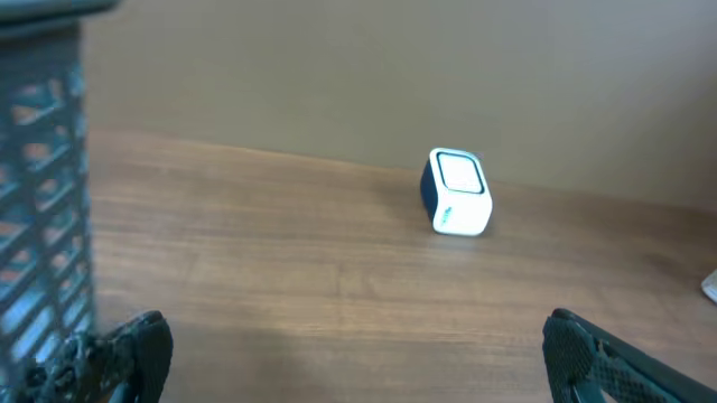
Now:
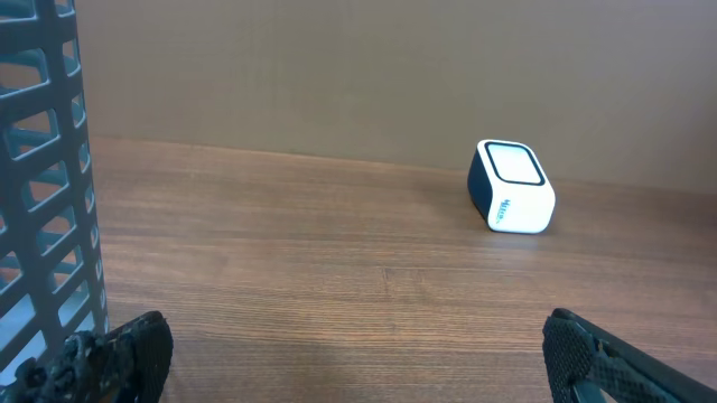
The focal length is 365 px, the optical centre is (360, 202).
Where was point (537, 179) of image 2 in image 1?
[478, 188]
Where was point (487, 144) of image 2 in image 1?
[438, 154]
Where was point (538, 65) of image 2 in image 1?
[489, 82]
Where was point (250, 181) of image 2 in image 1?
[220, 178]
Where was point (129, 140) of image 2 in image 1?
[100, 129]
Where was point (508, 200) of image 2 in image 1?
[450, 208]
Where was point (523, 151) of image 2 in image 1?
[469, 161]
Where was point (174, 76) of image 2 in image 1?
[146, 71]
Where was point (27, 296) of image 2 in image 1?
[44, 308]
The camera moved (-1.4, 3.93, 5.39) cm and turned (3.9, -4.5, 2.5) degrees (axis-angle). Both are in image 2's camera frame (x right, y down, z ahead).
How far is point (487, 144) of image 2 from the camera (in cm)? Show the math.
In image 1: (438, 154)
Lens distortion: small
Without the rotation = (438, 154) rotated by (-3.9, 4.5, -2.5) degrees = (466, 174)
Shift in y = 174 − 144 = 30 px
Pixels from centre = 174 − 202 = -28 px
Depth = (focal length × move down − pixels from centre × move ahead) ÷ shift = (365 × 3.93 − (-28) × 5.39) ÷ 30 = (1434.45 − (-150.92)) ÷ 30 = 1585.37 ÷ 30 = 52.8 cm
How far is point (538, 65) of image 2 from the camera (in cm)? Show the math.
In image 1: (489, 82)
Lens distortion: small
Without the rotation = (489, 82) rotated by (-3.9, 4.5, -2.5) degrees = (514, 100)
Shift in y = 100 − 65 = 35 px
Pixels from centre = 100 − 202 = -102 px
Depth = (focal length × move down − pixels from centre × move ahead) ÷ shift = (365 × 3.93 − (-102) × 5.39) ÷ 35 = (1434.45 − (-549.78)) ÷ 35 = 1984.23 ÷ 35 = 56.7 cm
